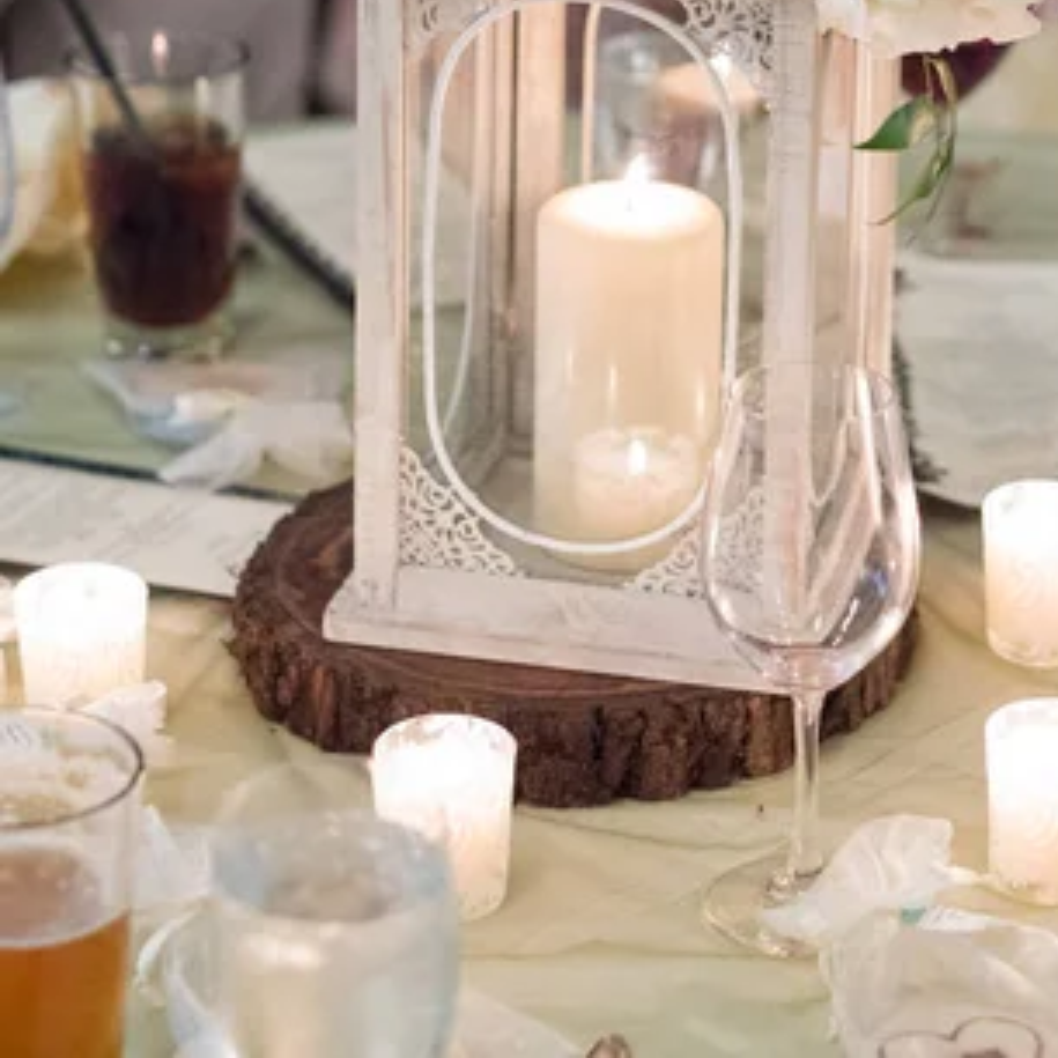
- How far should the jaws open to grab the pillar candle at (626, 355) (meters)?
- Around 0.073 meters, I'd say.
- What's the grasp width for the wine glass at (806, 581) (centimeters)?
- Approximately 7.1 centimeters.
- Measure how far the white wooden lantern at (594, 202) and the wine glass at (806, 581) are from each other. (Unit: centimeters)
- The distance is about 25.5 centimeters.
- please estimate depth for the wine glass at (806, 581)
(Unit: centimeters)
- Around 164.4 centimeters.
